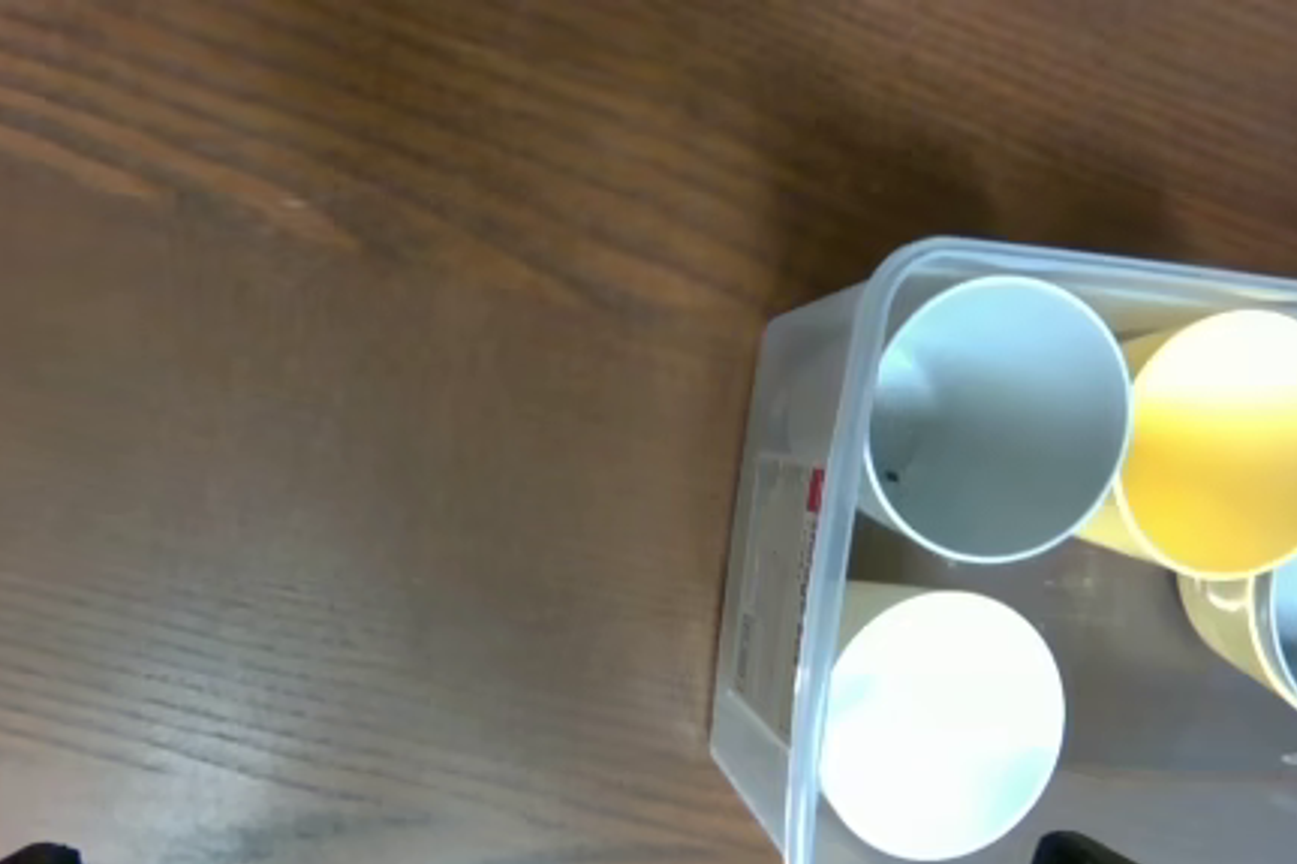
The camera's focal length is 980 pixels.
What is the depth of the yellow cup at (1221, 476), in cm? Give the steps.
Actual span ≈ 7.6 cm
Edges: (1197, 576), (1262, 310)
Span in pixels = √((1262 − 1197)² + (576 − 310)²) = 274 px
Distance from the camera = focal length × actual span / span in pixels = 980 × 7.6 / 274 = 27.2 cm
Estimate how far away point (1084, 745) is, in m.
0.38
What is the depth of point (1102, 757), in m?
0.39
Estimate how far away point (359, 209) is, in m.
0.31
